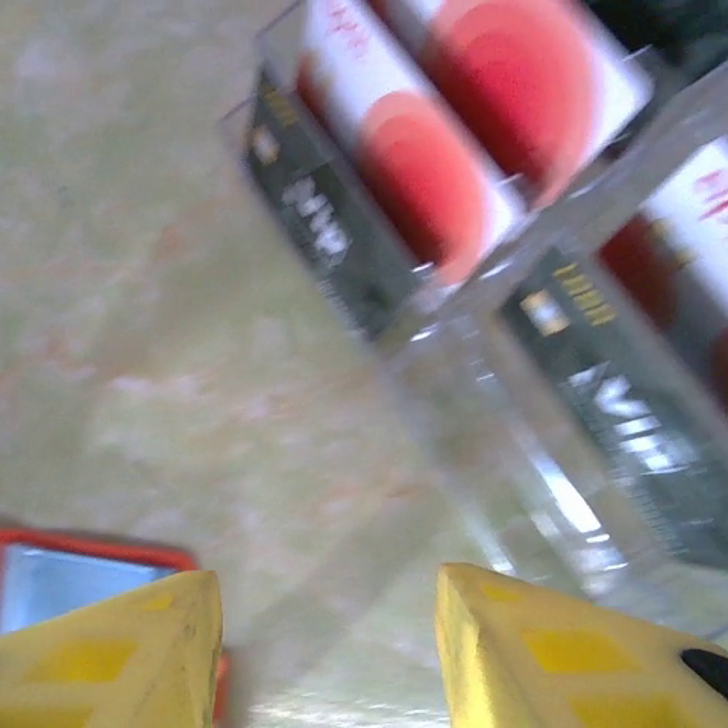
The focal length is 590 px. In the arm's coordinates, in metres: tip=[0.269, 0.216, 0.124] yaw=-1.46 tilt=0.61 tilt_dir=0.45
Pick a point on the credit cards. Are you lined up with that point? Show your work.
Credit cards: pixel (434, 167)
Going straight down, the gripper lands at: (402, 514)
Offset right in the picture ≈ 0.019 m
Offset up in the picture ≈ 0.093 m
Picture right, in the arm's axes = (cos(yaw), sin(yaw)) = (cos(-1.46), sin(-1.46)) = (0.111, -0.994)
Picture up, in the arm's axes = (-sin(yaw), cos(yaw)) = (0.994, 0.111)
Move = offset right × picture right + offset up × picture up = 0.019 × (0.111, -0.994) + 0.093 × (0.994, 0.111) = (0.095, -0.009) m
Goal = tip + move = (0.269, 0.216) + (0.095, -0.009) = (0.364, 0.207) m
Length of the move = √(0.095² + (-0.009)²) = 0.095 m
Lined up (within 0.02 m)? 0.095 ≥ 0.02, so no
